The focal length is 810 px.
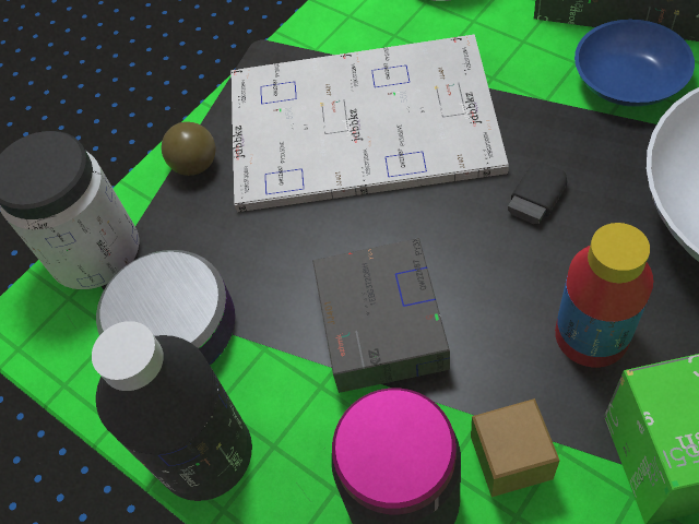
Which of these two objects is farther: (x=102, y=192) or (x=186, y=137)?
(x=186, y=137)

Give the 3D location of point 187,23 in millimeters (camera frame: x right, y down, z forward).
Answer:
(-351, -517, 1752)

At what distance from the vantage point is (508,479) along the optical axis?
0.441m

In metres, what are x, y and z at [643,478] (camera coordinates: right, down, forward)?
(0.158, 0.116, 0.431)

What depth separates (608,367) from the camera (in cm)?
49.8

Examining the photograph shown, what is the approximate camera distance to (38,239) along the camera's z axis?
0.512 meters

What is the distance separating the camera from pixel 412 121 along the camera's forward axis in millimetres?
608

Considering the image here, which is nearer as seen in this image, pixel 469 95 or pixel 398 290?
pixel 398 290

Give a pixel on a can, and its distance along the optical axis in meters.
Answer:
(172, 300), 0.517 meters

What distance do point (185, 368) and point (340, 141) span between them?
26.2 cm

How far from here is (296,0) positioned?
69.02 inches

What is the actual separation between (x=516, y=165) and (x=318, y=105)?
160 millimetres

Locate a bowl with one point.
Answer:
[634, 62]

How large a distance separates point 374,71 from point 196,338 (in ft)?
0.882

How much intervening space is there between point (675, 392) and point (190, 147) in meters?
0.363

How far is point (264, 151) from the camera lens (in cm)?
60.9

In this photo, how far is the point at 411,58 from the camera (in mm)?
643

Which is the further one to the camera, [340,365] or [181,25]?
[181,25]

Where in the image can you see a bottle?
(604, 296)

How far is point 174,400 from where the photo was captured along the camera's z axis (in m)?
0.393
